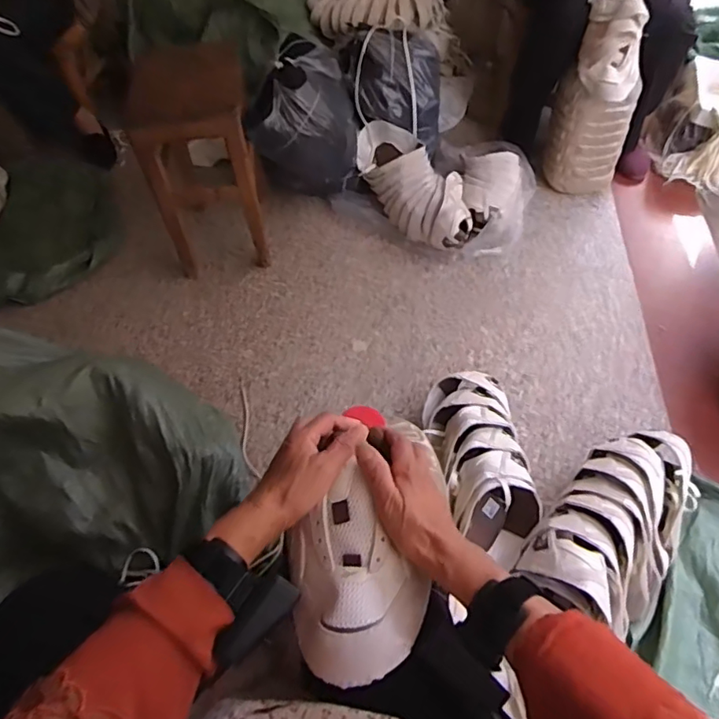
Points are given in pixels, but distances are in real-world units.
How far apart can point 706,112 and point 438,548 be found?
155.0 cm

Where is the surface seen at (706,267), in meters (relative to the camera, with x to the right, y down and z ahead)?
(0.847, -0.226, 1.299)

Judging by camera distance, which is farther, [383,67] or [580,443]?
[383,67]

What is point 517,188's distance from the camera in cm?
132.2

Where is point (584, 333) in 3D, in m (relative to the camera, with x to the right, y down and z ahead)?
(0.497, -0.058, 1.177)

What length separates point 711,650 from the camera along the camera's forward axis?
813 millimetres

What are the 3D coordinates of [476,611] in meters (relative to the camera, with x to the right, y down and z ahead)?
(0.088, 0.189, 0.399)

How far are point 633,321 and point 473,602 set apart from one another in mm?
980

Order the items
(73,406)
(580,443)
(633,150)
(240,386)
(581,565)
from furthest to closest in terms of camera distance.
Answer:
(633,150)
(240,386)
(580,443)
(73,406)
(581,565)

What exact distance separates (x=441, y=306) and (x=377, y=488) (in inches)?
33.70

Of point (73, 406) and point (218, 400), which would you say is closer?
point (73, 406)

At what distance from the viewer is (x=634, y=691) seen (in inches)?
13.04

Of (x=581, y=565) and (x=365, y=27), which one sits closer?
(x=581, y=565)

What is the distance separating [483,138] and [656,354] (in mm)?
828

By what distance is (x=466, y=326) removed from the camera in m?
1.213

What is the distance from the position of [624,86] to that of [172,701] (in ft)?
4.762

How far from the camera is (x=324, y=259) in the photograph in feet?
4.442

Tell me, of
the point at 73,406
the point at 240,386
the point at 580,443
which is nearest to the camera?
the point at 73,406

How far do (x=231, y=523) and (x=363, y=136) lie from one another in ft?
4.048

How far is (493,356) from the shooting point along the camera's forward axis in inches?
45.59

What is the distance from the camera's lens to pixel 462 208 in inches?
49.52

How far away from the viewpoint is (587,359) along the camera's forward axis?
3.721ft

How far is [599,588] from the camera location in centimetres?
73.2
